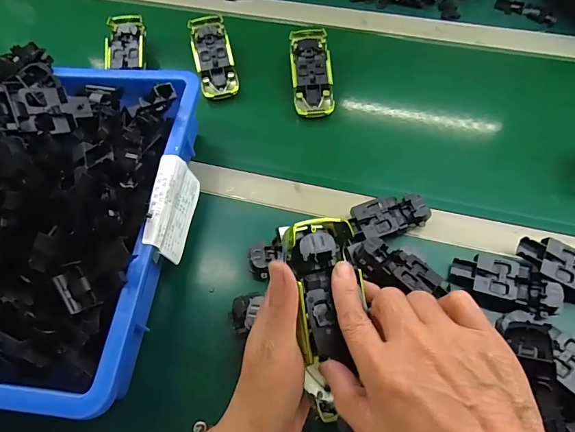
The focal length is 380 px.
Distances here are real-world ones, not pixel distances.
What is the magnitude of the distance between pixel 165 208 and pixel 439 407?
28.7 cm

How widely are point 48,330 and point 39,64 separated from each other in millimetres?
260

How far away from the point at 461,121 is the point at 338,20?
0.268m

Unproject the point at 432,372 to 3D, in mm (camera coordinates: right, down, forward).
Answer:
(72, 78, 191)

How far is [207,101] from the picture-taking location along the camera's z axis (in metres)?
0.547

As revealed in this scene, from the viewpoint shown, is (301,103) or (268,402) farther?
(301,103)

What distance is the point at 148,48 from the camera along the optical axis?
644 millimetres

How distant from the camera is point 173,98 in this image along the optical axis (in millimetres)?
428

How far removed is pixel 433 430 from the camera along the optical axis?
0.583 feet

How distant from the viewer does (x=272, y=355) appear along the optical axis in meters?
0.237

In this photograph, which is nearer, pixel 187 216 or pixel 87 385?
pixel 87 385

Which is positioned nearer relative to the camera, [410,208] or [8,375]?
[8,375]

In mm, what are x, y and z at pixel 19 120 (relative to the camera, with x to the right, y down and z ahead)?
(-235, -84, 335)

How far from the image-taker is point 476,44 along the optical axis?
0.592m

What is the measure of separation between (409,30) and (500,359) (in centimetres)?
57.1

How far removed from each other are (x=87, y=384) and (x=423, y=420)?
0.247 metres

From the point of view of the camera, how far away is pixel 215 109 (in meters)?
0.549

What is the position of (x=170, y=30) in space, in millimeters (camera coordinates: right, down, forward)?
(-193, -307, 634)

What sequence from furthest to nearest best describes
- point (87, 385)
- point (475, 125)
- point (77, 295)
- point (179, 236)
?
point (475, 125) > point (179, 236) > point (77, 295) > point (87, 385)

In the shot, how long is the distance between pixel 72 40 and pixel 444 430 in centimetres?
108.8

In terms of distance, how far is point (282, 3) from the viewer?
0.652 m

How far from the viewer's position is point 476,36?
1.978 feet

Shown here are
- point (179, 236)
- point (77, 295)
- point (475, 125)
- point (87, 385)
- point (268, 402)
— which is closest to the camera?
point (268, 402)
